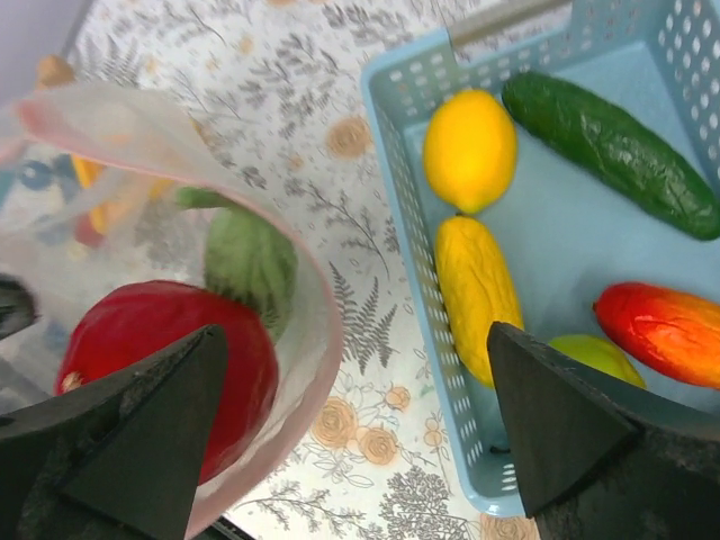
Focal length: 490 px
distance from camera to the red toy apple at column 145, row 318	6.1 inches
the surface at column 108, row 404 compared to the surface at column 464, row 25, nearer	the surface at column 108, row 404
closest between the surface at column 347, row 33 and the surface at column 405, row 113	the surface at column 405, row 113
